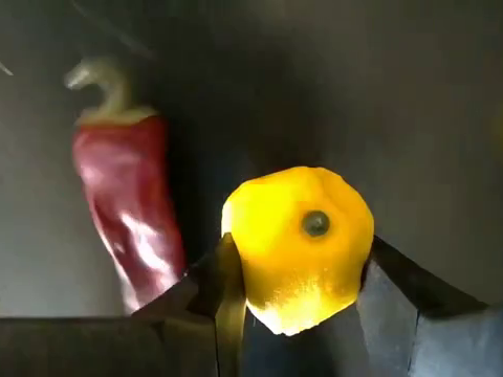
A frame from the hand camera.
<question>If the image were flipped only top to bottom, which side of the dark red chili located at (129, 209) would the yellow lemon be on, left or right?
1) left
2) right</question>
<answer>2) right</answer>
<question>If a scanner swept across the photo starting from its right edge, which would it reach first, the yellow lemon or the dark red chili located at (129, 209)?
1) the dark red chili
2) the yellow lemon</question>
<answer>2) the yellow lemon</answer>
